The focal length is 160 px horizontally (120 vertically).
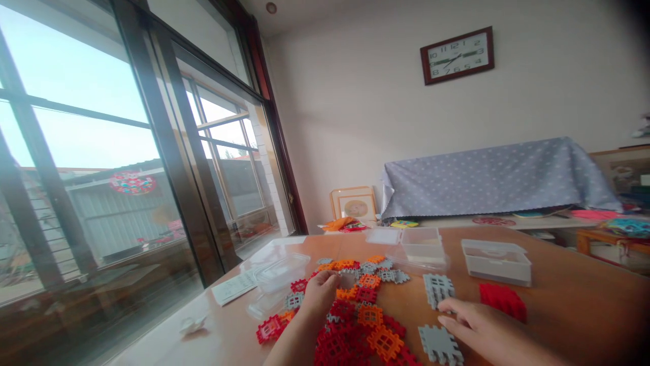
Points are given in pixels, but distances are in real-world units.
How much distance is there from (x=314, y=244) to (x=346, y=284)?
1.452ft

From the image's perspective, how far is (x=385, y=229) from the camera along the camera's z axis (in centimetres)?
60.0

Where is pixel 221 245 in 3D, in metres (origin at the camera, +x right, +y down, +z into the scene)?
(-0.571, 0.412, 0.880)

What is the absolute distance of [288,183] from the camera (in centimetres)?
166.1

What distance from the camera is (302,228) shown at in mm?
1830

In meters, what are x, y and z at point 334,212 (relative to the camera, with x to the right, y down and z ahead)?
(0.096, 0.378, 1.868)

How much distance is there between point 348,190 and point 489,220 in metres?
1.291

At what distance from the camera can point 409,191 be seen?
1.462 metres

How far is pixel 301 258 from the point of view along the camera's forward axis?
0.563 metres

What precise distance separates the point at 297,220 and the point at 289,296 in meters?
1.339

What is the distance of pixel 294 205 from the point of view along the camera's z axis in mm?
1710

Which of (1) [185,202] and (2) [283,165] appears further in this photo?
(2) [283,165]

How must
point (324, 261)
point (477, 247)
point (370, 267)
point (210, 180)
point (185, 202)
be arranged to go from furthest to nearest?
point (210, 180), point (185, 202), point (324, 261), point (370, 267), point (477, 247)

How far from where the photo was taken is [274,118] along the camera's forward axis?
62.94 inches

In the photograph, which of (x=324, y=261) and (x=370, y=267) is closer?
(x=370, y=267)

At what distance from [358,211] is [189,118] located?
166.6 cm

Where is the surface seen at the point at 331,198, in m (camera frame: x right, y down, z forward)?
(0.061, 0.165, 1.829)

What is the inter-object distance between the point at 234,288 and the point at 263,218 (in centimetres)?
186.1

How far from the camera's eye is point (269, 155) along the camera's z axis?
165.6cm

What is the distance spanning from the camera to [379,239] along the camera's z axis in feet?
1.748

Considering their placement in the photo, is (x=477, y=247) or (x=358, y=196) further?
(x=358, y=196)

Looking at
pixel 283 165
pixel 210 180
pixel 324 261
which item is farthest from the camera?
pixel 283 165

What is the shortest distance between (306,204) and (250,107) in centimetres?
141.7
